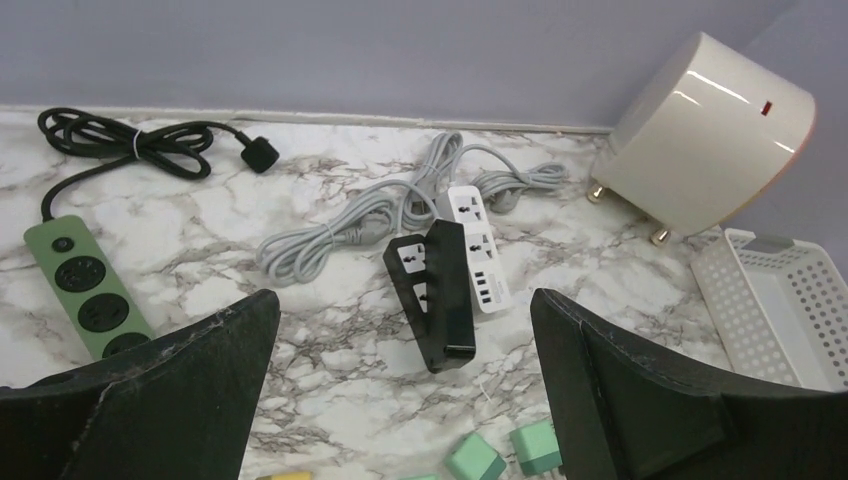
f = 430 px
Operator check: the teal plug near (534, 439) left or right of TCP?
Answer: right
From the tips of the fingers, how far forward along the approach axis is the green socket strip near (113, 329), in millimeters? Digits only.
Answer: 104
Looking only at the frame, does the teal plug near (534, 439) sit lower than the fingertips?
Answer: yes
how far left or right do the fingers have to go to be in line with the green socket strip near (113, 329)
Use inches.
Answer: 10.4 left
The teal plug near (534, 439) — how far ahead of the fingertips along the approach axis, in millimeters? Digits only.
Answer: 50
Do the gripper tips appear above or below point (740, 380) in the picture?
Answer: above
